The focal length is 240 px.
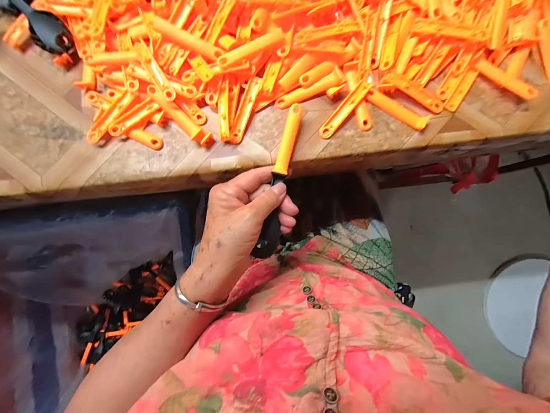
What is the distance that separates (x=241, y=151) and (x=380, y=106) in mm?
169

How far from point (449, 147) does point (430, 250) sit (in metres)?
0.90

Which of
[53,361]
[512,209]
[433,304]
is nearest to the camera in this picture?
[53,361]

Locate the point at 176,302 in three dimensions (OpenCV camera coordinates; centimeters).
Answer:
(-9.5, 9.2, 23.1)

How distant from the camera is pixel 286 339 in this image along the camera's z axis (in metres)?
0.20

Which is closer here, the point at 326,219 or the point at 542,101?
the point at 542,101

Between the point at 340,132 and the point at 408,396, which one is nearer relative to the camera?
the point at 408,396

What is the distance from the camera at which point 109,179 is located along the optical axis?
10.69 inches

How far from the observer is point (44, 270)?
2.363 feet

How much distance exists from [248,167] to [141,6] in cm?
21.3

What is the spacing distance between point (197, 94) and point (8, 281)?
0.77 m

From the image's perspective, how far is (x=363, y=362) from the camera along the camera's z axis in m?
0.21

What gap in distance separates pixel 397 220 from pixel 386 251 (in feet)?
2.39

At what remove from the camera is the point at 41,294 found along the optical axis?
28.73 inches

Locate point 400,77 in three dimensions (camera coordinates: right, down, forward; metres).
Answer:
(0.139, -0.143, 0.266)

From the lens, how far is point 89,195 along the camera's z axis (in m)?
0.28

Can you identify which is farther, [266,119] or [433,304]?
[433,304]

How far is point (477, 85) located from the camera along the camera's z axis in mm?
276

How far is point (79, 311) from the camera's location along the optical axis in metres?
0.87

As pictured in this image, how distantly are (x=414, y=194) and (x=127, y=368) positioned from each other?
1101mm

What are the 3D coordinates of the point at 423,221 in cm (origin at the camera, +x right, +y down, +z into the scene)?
(63.4, 6.5, 102.3)

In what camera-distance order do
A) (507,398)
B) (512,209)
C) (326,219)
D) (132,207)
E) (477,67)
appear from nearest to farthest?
(507,398) → (477,67) → (326,219) → (132,207) → (512,209)

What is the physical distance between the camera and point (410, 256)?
1.03m
